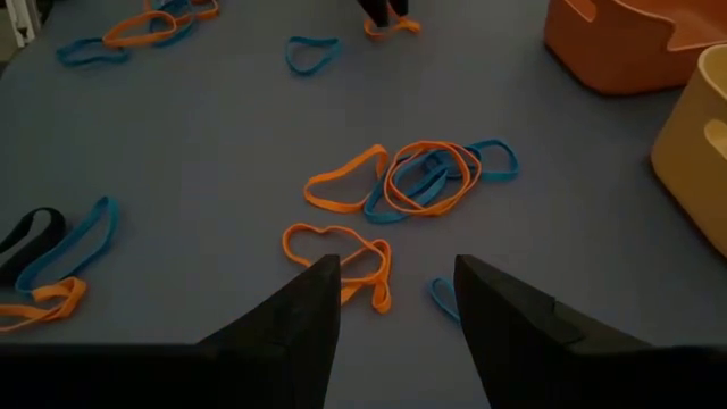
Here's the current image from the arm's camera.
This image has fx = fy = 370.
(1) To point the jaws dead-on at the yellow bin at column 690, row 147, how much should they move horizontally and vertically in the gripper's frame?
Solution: Right by 196 millimetres, up by 9 millimetres
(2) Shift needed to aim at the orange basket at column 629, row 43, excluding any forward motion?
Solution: Right by 191 millimetres, up by 74 millimetres
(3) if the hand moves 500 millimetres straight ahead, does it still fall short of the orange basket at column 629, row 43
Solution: No
